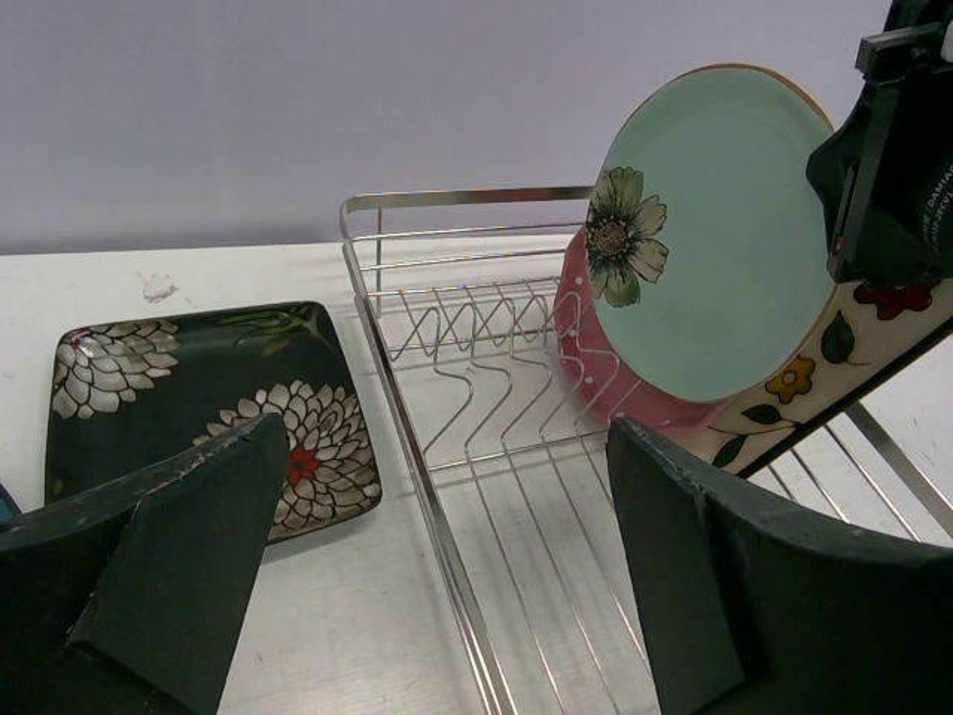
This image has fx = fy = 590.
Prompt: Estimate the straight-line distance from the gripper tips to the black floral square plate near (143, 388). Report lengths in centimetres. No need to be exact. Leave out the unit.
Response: 34

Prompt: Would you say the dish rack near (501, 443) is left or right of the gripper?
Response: right

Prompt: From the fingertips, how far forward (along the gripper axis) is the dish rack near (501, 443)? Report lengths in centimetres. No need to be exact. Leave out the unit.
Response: 16

